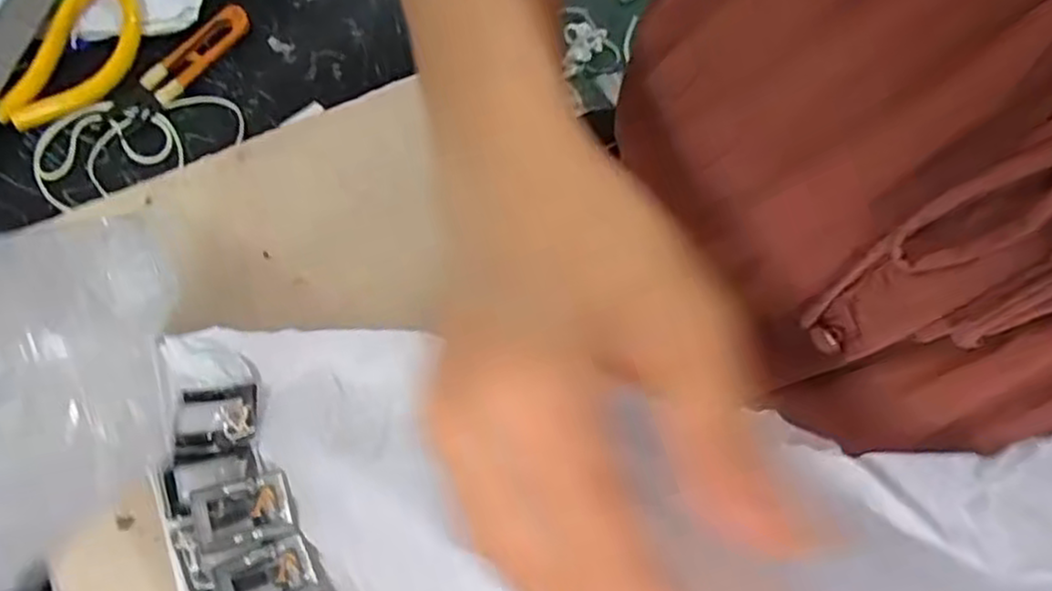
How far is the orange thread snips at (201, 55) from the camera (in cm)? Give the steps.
Endpoints: (151, 94), (247, 12)
Actual span ≈ 7.4 cm
Span in pixels = √((247 - 151)² + (94 - 12)²) = 126 px
Focal length ≈ 720 px
Distance from the camera = focal length · actual span / span in pixels = 720 · 7.4 / 126 = 42.3 cm
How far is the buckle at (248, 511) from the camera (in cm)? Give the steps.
Endpoints: (186, 531), (292, 498)
Actual span ≈ 4.9 cm
Span in pixels = √((292 - 186)² + (531 - 498)²) = 111 px
Distance from the camera = focal length · actual span / span in pixels = 720 · 4.9 / 111 = 31.8 cm
